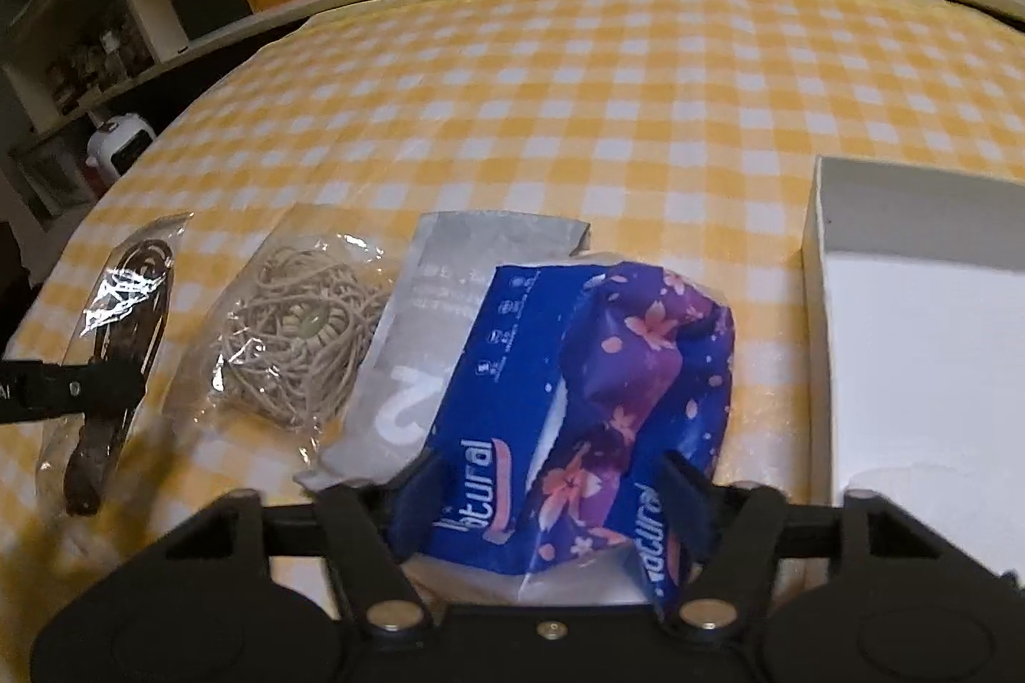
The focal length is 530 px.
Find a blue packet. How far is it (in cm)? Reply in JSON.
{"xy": [625, 351], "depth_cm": 13.6}
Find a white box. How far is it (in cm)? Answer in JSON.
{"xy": [965, 299], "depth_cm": 18.5}
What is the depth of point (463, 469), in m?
0.128
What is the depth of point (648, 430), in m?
0.138
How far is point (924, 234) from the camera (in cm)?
19.2
